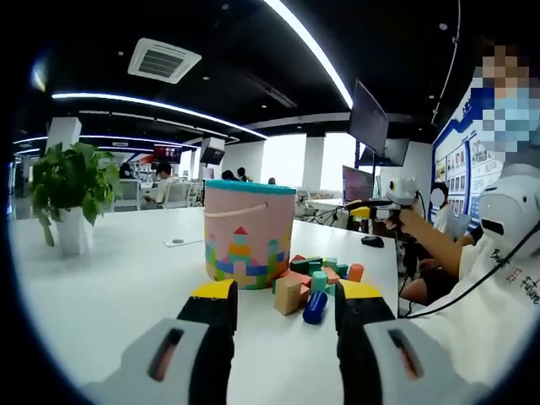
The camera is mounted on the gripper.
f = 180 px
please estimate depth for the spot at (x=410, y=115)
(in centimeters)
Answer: 278.5
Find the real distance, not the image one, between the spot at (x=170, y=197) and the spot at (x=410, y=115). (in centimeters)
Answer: 488.3
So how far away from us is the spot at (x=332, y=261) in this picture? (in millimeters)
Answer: 422
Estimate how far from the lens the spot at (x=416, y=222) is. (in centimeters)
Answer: 37.1
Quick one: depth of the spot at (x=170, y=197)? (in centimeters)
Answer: 222.4
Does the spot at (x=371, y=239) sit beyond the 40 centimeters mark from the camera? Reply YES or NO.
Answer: YES.
